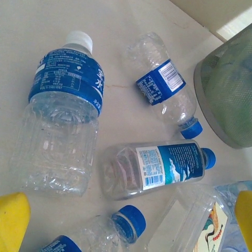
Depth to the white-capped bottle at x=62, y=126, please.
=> Roughly 6.1 inches
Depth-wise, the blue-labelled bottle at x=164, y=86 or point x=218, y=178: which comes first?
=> The blue-labelled bottle at x=164, y=86
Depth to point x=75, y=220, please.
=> Roughly 7.6 inches
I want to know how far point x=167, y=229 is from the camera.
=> Roughly 8.4 inches
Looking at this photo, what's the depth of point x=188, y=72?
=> Roughly 16.1 inches
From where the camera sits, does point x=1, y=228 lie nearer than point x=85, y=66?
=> Yep
